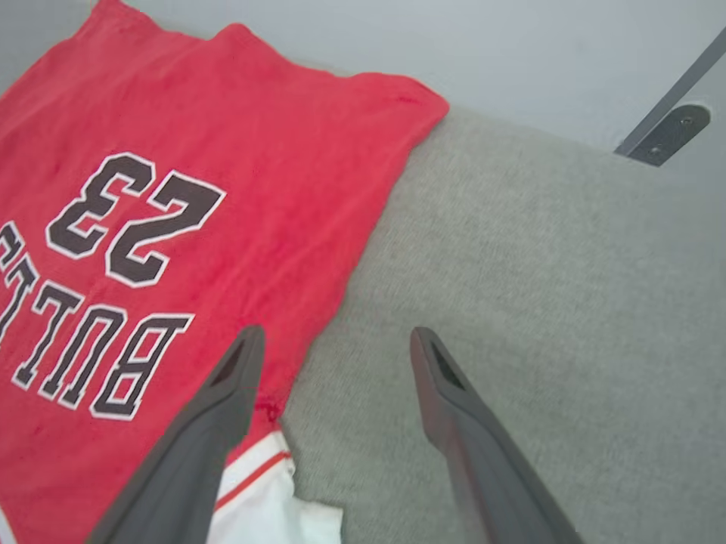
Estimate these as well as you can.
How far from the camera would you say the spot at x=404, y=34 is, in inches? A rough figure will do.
17
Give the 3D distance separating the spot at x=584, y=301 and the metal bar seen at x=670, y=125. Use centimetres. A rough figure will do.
36
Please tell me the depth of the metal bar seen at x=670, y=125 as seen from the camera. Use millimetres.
455
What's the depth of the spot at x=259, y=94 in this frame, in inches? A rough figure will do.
11
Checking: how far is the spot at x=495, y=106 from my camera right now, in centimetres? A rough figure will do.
47
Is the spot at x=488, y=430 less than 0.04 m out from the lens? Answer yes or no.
No
